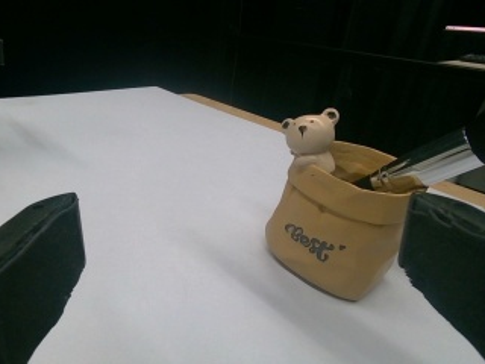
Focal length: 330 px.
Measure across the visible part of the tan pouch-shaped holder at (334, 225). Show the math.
Actual size ~ 9.9 cm
Edge pixels: (313, 285), (368, 147)
Size in the image = sqrt((368 - 313)**2 + (285 - 147)**2) = 149 px
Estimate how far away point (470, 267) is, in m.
0.067
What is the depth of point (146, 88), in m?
0.681
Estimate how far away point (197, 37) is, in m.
1.513
